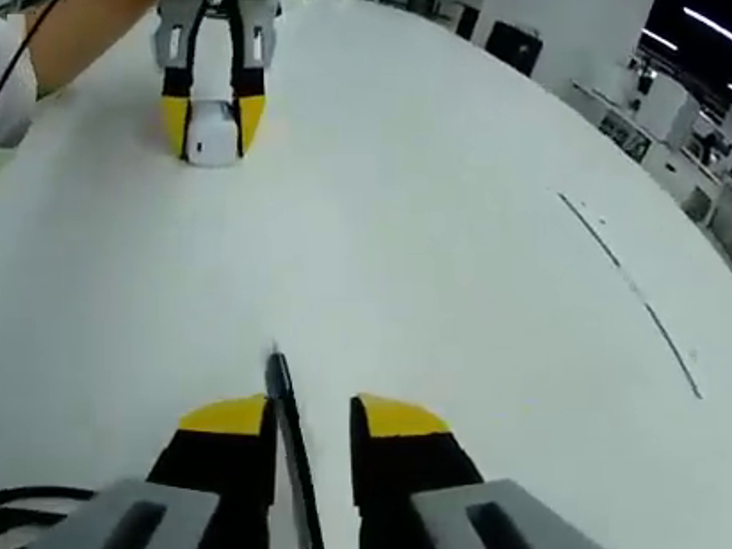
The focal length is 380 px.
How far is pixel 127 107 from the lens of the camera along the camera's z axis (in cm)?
28.1

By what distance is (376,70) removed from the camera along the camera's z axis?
21.74 inches

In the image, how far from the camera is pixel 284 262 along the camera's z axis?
21.5 cm

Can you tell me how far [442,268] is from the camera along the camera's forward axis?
0.831 feet

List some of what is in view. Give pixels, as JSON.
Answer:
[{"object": "black Type-C cable", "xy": [296, 469]}]

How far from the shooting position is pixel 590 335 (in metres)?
0.255

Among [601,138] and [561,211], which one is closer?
[561,211]

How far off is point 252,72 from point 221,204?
10.3cm

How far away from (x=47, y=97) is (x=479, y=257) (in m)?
0.453

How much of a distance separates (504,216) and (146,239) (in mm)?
296

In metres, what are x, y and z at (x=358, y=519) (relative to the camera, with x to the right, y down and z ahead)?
(0.001, 0.101, 0.132)

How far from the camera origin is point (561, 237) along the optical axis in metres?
0.343

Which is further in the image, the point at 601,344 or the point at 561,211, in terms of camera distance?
the point at 561,211

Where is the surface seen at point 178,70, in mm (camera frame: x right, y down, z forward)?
(-128, -142, 211)

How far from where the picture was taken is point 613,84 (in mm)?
1950

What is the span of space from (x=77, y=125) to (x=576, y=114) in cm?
118.3

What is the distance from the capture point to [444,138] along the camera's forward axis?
42.1cm
